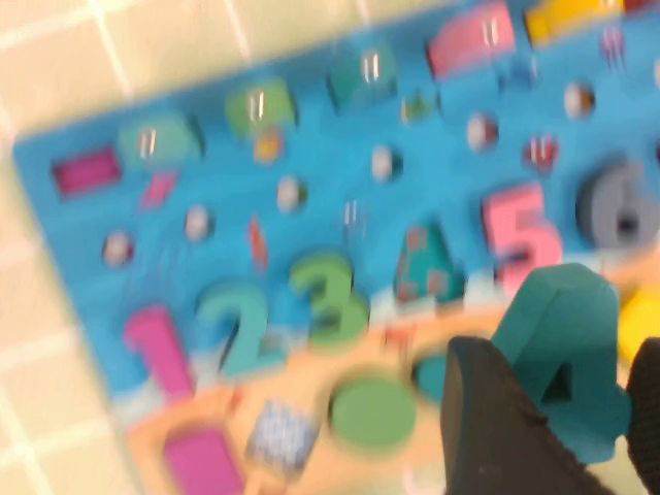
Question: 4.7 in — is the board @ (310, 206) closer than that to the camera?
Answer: No.

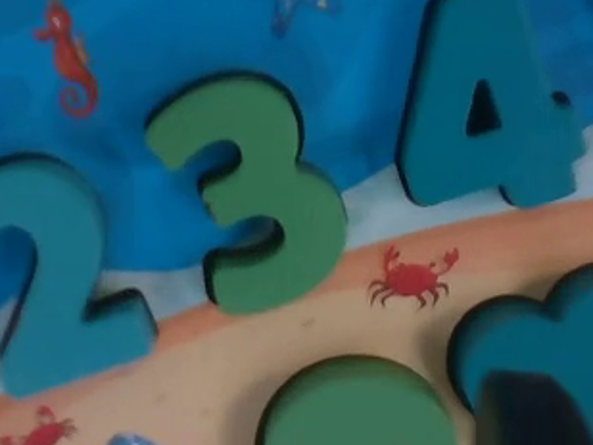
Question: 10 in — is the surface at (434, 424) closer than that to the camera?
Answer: Yes.

